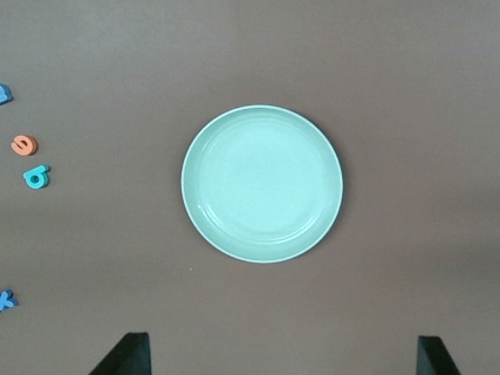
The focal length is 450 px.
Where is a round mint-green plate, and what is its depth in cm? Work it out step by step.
Location: (261, 170)
Endpoints: (182, 183), (342, 183)
Size in the image = 342 - 182 = 160 px
Actual size ≈ 19.8 cm
Distance = focal length * actual size / size in the image = 450 * 19.8 / 160 = 55.7 cm
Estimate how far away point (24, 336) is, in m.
0.634
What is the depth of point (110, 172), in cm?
58.3
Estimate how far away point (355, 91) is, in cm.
55.7
